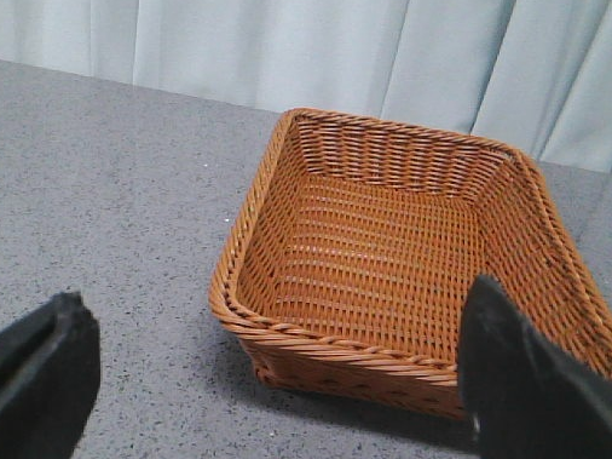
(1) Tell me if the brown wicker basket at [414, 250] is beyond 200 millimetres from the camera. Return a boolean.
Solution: true
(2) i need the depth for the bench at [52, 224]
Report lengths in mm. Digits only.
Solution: 470
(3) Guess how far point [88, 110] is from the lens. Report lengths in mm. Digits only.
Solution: 664
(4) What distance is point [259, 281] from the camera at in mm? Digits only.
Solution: 403
